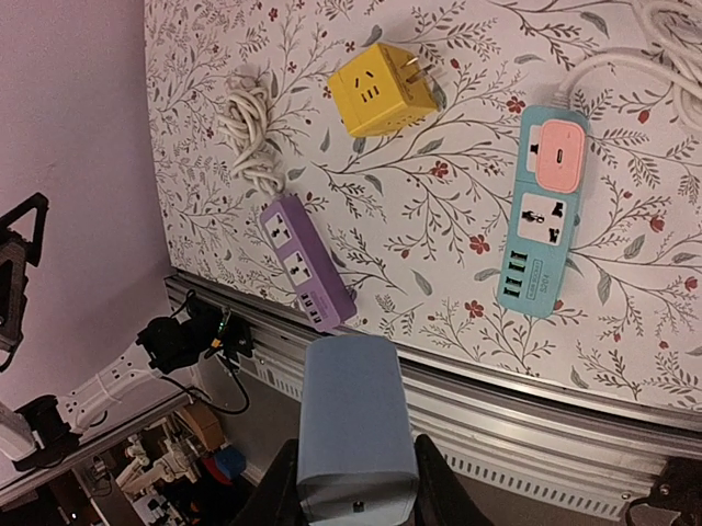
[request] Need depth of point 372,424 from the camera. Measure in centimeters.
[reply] 7.9 cm
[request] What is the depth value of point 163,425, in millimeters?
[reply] 1157 mm
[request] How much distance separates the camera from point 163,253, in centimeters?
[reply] 75.3 cm
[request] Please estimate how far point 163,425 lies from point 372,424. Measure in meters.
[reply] 1.400 m
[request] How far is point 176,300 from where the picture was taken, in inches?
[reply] 30.1 in
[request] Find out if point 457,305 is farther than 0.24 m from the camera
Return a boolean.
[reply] true
